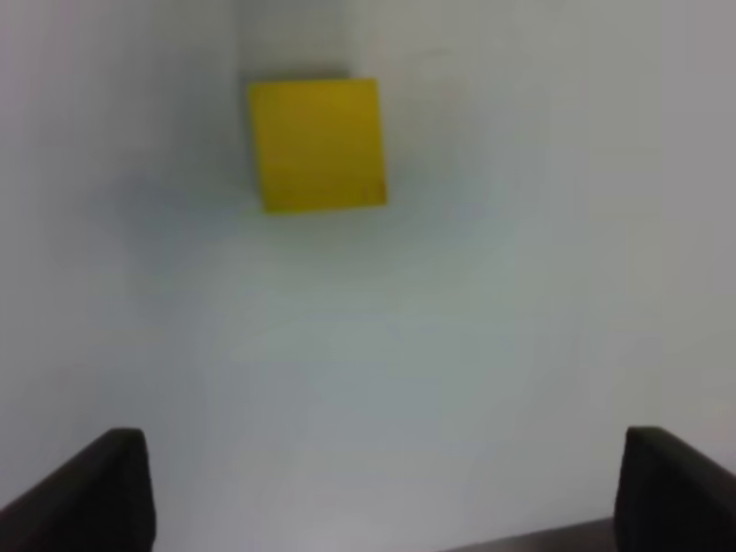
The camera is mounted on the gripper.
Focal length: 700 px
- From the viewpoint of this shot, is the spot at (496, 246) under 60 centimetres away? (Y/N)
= Y
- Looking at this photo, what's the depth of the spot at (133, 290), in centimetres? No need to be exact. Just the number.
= 23
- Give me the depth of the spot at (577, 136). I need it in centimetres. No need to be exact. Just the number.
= 25
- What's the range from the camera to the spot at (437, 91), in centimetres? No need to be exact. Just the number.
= 24
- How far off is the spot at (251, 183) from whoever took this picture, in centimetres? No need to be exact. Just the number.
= 23
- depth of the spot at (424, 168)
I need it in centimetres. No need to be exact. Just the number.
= 24
